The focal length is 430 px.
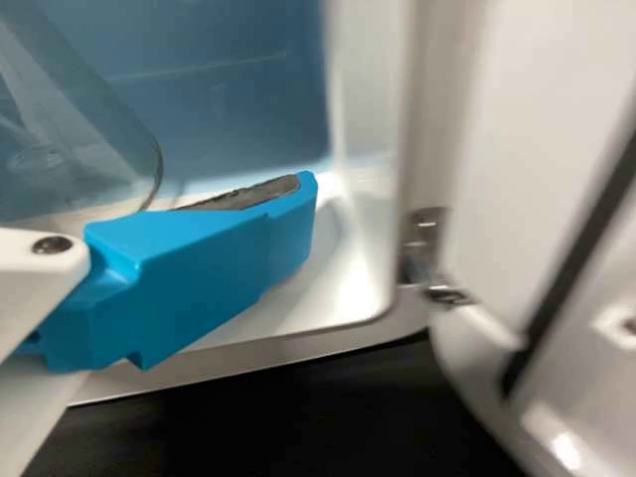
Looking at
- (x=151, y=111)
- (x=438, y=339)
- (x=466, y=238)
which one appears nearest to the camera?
(x=466, y=238)

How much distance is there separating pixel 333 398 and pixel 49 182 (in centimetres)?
17.3

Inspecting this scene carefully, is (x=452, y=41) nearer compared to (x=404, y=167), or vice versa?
(x=452, y=41)

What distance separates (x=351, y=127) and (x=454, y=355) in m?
0.093

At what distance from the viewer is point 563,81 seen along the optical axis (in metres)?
0.075

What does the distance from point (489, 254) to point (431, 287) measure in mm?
28

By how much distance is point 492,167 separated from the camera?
0.324 feet

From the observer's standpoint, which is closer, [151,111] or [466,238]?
[466,238]

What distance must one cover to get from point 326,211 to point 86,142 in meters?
0.120

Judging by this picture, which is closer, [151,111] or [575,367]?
[575,367]

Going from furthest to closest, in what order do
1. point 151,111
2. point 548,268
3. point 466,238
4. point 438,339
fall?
point 151,111 > point 438,339 > point 466,238 > point 548,268

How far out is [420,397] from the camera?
17.0cm

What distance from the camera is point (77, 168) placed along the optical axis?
21.7 centimetres

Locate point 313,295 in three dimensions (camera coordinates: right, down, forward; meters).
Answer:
(0.000, 0.023, 0.173)

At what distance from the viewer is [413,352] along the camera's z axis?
7.16 inches

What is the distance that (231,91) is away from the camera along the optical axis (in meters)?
0.208

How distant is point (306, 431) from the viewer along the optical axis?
165 mm

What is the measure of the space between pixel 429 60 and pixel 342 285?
99mm

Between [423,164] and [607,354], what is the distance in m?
0.060

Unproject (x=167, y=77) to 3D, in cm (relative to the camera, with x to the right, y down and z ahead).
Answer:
(-6.7, -7.4, 19.9)

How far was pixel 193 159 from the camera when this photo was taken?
0.745 ft

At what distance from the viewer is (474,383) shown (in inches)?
5.65

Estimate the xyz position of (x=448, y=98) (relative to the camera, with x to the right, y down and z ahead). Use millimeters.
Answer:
(32, -33, 102)
